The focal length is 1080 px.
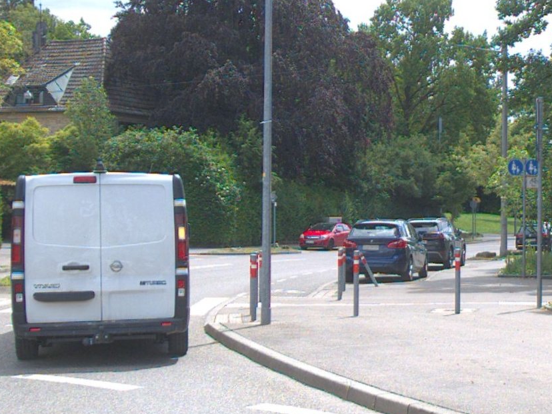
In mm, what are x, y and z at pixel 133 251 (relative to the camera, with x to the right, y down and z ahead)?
(-1445, 427, 11170)

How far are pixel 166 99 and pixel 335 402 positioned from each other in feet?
177

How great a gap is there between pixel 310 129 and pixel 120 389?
52.3 meters

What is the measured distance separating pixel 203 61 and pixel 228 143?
27.7ft

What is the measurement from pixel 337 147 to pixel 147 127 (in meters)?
11.6

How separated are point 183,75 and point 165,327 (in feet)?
191

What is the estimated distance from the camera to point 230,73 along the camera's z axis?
6151cm

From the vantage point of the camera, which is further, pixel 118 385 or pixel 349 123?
pixel 349 123

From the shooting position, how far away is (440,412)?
7.78 metres

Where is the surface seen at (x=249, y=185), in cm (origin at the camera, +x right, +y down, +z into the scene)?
(-137, -110, 5826)

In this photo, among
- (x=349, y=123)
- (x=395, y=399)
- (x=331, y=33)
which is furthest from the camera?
(x=349, y=123)

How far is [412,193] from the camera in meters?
75.6

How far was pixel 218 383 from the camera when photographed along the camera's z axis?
10.0 meters

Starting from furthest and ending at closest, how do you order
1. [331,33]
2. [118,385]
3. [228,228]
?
[331,33] > [228,228] > [118,385]

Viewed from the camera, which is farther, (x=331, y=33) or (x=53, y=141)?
(x=331, y=33)

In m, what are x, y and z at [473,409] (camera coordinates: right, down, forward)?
(1.41, 1.39, 7.65)

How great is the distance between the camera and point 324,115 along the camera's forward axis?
6039cm

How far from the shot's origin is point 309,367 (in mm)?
10108

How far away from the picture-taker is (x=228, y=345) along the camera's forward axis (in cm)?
1310

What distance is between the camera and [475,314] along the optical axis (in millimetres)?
15413

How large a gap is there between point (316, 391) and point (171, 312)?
2491 millimetres

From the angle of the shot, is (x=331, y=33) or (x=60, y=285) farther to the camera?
(x=331, y=33)

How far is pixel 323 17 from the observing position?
64320 mm
